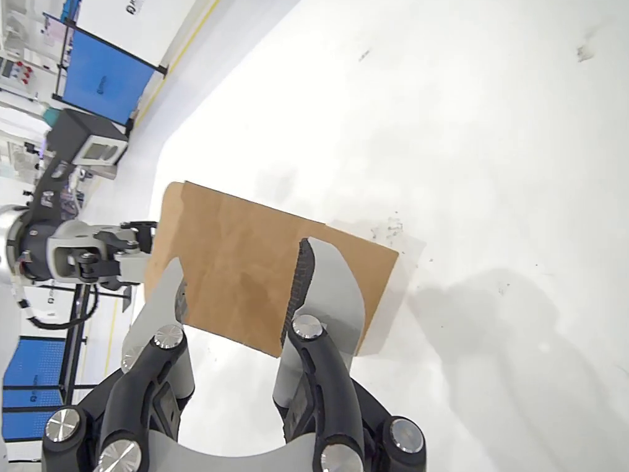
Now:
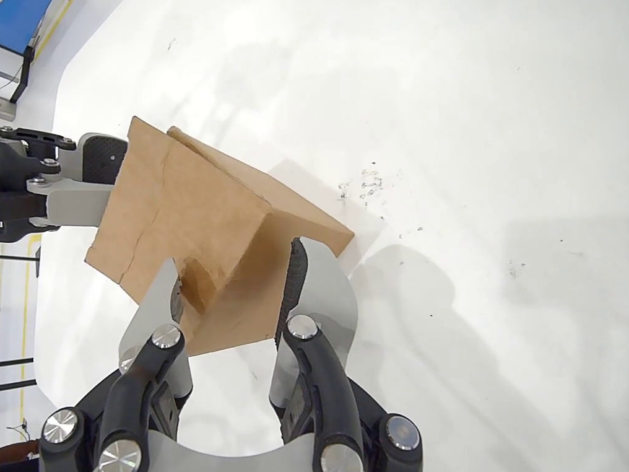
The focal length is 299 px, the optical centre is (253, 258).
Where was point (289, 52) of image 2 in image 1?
[334, 132]
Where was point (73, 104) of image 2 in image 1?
[172, 170]
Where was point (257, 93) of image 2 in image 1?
[311, 162]
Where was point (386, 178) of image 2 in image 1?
[406, 222]
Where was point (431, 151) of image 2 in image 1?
[437, 202]
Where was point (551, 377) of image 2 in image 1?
[537, 374]
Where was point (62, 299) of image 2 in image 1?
hidden
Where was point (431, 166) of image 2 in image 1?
[437, 213]
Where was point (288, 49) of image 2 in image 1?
[333, 130]
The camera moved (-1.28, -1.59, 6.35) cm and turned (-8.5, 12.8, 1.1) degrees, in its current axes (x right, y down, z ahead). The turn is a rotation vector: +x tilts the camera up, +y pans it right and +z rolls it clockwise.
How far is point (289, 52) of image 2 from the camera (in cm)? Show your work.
In image 1: (334, 132)
Lens distortion: too large to triangulate
Depth by eye ≈ 20.3 cm
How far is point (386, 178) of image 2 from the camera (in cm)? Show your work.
In image 1: (406, 222)
Lens distortion: small
Corrected for the turn = (406, 222) rotated by (8.5, -12.8, -1.1) degrees = (331, 178)
Parallax in x = 331 − 386 = -55 px
Pixels from centre = 331 − 253 = 78 px
Depth = (focal length × move right − pixels from centre × move ahead) / parallax = (299 × (-1.28) − 78 × 6.35) / (-55) = (-382.72 − 495.3) / (-55) = -878.02 / (-55) = 16.0 cm
